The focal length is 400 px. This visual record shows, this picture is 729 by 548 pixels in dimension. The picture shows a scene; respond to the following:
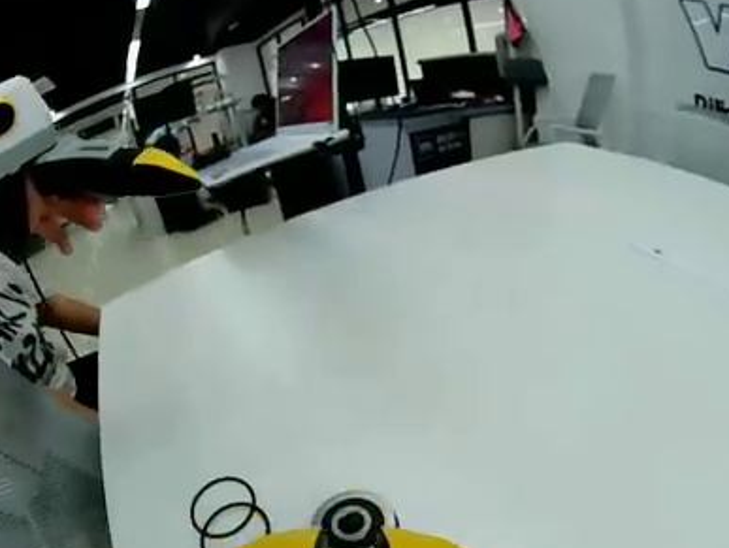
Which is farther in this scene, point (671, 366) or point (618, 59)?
point (618, 59)

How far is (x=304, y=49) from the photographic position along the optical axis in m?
0.68

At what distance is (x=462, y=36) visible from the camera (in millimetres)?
2882

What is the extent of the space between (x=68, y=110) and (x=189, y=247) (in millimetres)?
3005

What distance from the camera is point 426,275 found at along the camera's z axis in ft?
1.32

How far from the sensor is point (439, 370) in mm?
275

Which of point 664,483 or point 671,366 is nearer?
point 664,483

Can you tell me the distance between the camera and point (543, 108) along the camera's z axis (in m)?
2.04

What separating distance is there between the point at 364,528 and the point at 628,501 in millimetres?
144

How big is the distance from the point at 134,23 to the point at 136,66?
3.301 feet

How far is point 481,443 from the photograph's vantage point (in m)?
0.21

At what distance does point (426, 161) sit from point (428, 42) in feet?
6.29

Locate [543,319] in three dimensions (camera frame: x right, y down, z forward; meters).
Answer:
(0.150, 0.034, 0.308)

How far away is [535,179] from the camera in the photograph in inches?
26.31

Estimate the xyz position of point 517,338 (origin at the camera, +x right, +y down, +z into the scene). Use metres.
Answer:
(0.120, 0.047, 0.292)

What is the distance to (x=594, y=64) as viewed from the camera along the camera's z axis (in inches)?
63.22

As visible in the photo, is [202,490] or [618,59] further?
[618,59]
